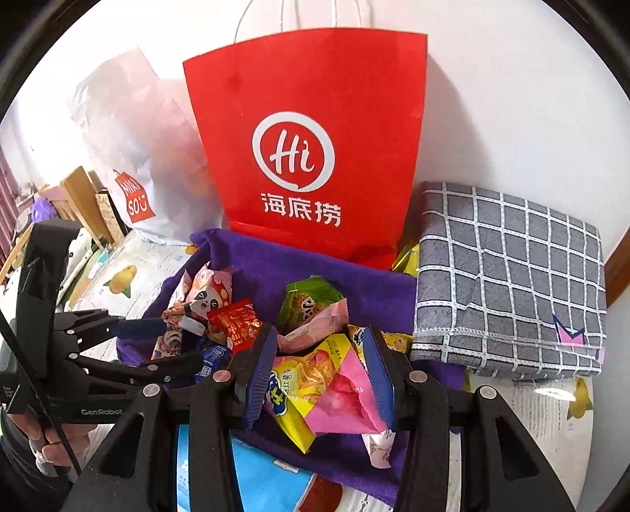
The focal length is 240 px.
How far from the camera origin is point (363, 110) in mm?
158

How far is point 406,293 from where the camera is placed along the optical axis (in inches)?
9.87

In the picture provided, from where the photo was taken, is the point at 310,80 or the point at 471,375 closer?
the point at 310,80

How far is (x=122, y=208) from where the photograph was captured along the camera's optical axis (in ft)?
1.032

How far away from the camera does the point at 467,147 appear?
23.7cm

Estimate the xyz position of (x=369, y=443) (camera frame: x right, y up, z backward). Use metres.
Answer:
(0.038, -0.135, -0.149)

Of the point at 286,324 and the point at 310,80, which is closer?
the point at 310,80

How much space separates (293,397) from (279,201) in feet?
0.647

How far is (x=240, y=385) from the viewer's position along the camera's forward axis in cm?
7.2

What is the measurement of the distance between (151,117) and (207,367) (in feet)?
0.978

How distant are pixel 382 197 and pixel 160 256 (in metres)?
0.356

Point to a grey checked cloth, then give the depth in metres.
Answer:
(508, 276), 0.219 metres

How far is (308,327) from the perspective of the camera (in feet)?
0.701

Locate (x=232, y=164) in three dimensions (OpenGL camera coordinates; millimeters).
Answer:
(-96, 114, -238)

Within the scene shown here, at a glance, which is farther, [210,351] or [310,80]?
[210,351]

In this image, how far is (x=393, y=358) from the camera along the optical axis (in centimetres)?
8.7

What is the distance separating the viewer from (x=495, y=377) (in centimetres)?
19.8

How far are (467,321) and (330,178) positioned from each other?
0.611ft

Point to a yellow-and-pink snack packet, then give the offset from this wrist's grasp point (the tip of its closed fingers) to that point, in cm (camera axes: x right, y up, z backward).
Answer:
(323,389), offset (0.1, -5.7, -4.2)
